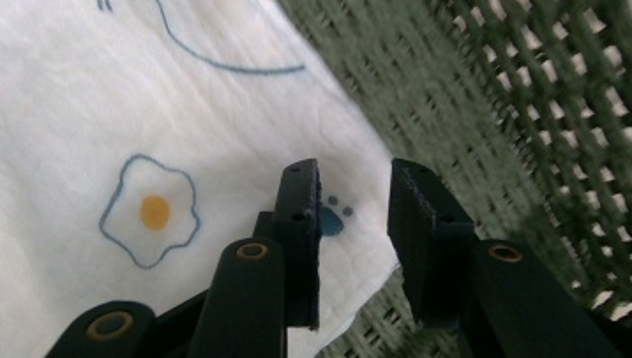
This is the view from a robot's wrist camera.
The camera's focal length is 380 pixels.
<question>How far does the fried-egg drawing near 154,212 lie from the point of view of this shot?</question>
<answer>0.114 m</answer>
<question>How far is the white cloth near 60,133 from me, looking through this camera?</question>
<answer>0.102 m</answer>
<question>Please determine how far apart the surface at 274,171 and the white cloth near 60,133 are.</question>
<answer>0.060 m</answer>
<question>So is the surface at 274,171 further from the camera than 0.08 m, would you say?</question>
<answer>Yep</answer>
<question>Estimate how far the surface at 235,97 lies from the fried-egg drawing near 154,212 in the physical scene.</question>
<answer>0.042 m</answer>
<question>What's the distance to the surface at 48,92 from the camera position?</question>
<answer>0.101 m</answer>
